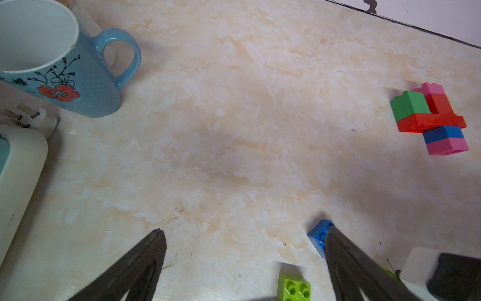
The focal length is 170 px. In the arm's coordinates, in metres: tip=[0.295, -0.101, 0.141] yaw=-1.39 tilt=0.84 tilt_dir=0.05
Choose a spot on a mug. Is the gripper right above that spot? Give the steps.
Mug: at (61, 78)
Where the gripper would land: (228, 224)
Offset right in the picture ≈ -0.160 m
Offset up in the picture ≈ 0.120 m
Picture right, in the arm's axes = (cos(yaw), sin(yaw)) = (cos(-1.39), sin(-1.39)) = (0.180, -0.984)
Picture up, in the arm's axes = (-sin(yaw), cos(yaw)) = (0.984, 0.180)
Move = offset right × picture right + offset up × picture up = -0.160 × (0.180, -0.984) + 0.120 × (0.984, 0.180) = (0.089, 0.179) m
New position = tip + move = (0.295, -0.101) + (0.089, 0.179) = (0.384, 0.078) m
Distance to move = √(0.089² + 0.179²) = 0.200 m
Lined up (within 0.02 m)? 0.200 ≥ 0.02, so no
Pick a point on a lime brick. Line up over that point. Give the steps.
Lime brick: at (409, 103)
Where the gripper would land: (228, 224)
Offset right in the picture ≈ 0.296 m
Offset up in the picture ≈ 0.169 m
Picture right, in the arm's axes = (cos(yaw), sin(yaw)) = (cos(-1.39), sin(-1.39)) = (0.180, -0.984)
Picture up, in the arm's axes = (-sin(yaw), cos(yaw)) = (0.984, 0.180)
Move = offset right × picture right + offset up × picture up = 0.296 × (0.180, -0.984) + 0.169 × (0.984, 0.180) = (0.220, -0.261) m
New position = tip + move = (0.295, -0.101) + (0.220, -0.261) = (0.515, -0.362) m
Distance to move = √(0.220² + (-0.261)²) = 0.341 m
Lined up before the move (within 0.02 m)? 0.341 ≥ 0.02, so no
